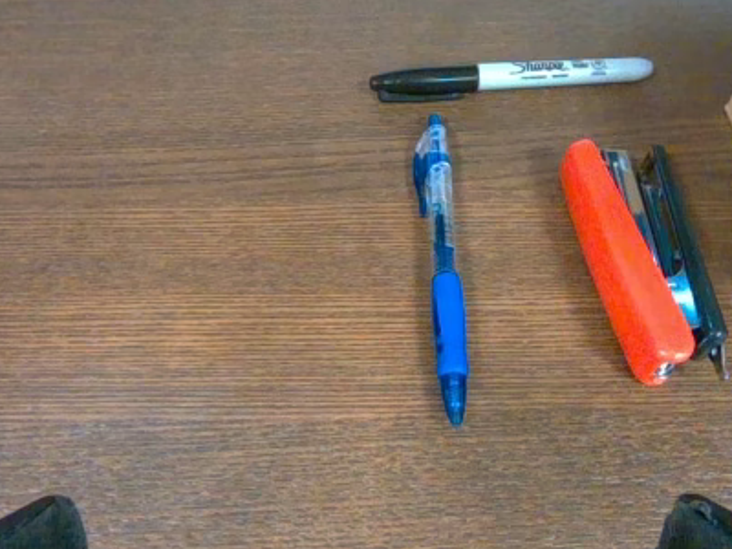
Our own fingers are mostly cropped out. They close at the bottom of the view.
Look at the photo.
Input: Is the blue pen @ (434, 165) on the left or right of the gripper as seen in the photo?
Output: Right
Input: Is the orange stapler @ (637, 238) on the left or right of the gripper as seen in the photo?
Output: Right
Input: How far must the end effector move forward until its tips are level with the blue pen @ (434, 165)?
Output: 18 cm
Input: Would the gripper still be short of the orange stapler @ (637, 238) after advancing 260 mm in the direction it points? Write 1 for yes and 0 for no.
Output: 0
